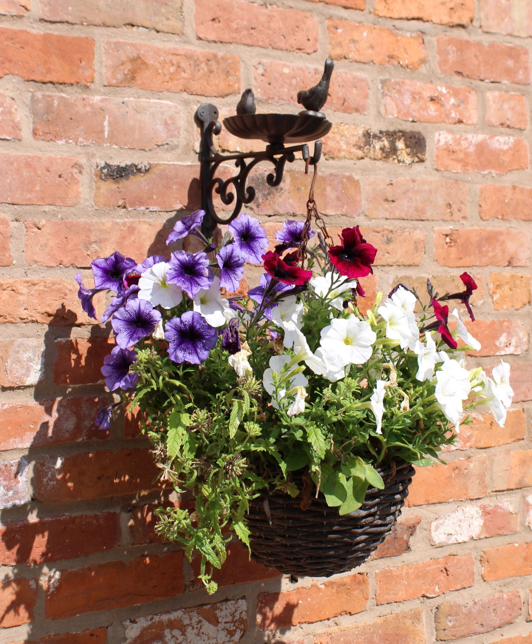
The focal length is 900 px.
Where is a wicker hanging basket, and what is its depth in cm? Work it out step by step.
Position in the image: (325, 528)
Opposite edges: (251, 550), (404, 504)
Size in the image = sqrt((404 - 251)**2 + (550 - 504)**2) = 160 px
True size ~ 20.1 cm
Distance from the camera = focal length * true size / size in the image = 900 * 20.1 / 160 = 113.1 cm
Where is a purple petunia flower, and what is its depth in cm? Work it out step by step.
Position in the image: (190, 338)
Opposite edges: (179, 317), (202, 362)
Size in the image = sqrt((202 - 179)**2 + (362 - 317)**2) = 51 px
True size ~ 6.1 cm
Distance from the camera = focal length * true size / size in the image = 900 * 6.1 / 51 = 107.6 cm
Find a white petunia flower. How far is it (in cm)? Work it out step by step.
Position in the image: (347, 341)
Opposite edges: (322, 346), (376, 335)
Size in the image = sqrt((376 - 322)**2 + (346 - 335)**2) = 55 px
True size ~ 6.6 cm
Distance from the camera = focal length * true size / size in the image = 900 * 6.6 / 55 = 108.0 cm
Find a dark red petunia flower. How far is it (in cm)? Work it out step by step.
Position in the image: (352, 254)
Opposite edges: (347, 228), (358, 277)
Size in the image = sqrt((358 - 347)**2 + (277 - 228)**2) = 50 px
True size ~ 6.1 cm
Distance from the camera = focal length * true size / size in the image = 900 * 6.1 / 50 = 109.8 cm
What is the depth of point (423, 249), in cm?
151.9
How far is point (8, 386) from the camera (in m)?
1.255
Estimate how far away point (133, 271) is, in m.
1.189
